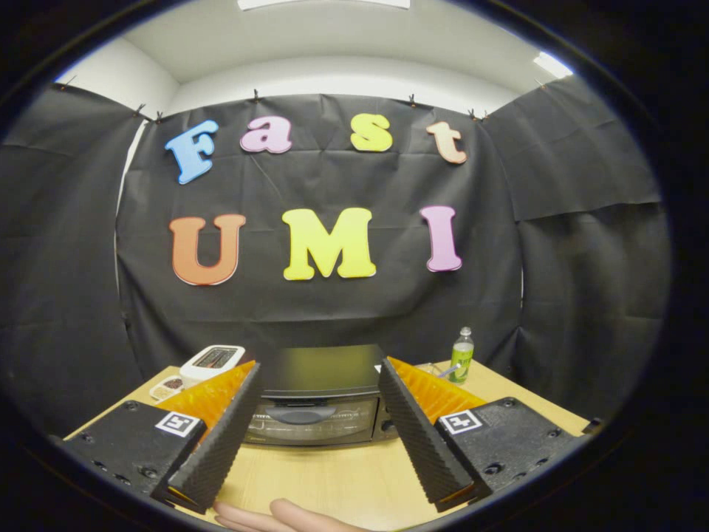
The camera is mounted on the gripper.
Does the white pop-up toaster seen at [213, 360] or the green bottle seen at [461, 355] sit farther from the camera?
The green bottle is more distant.
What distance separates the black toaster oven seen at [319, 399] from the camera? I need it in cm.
It's 30.7 cm away.
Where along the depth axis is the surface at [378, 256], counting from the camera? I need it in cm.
Estimated at 92.1 cm.
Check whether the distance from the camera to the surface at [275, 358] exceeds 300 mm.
Yes.
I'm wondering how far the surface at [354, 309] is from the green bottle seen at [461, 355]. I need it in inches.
About 16.7 in.
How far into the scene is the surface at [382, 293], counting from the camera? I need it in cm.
Around 88.2 cm.
